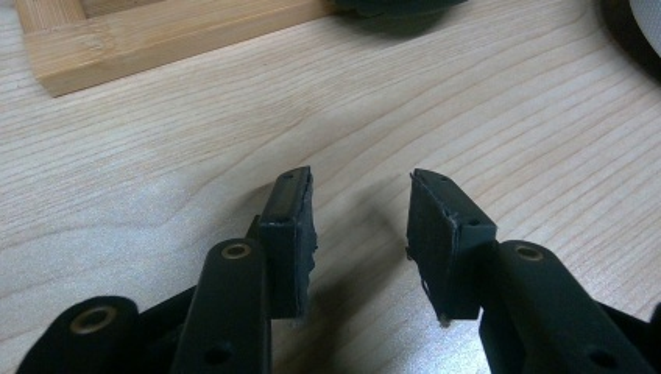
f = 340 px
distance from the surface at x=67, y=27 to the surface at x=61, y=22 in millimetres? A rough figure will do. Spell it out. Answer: three millimetres
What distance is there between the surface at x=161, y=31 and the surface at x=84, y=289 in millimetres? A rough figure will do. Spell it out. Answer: ninety-one millimetres
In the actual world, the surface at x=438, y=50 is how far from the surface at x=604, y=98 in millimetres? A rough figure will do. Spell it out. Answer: seventy-seven millimetres
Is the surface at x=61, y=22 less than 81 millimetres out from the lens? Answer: no
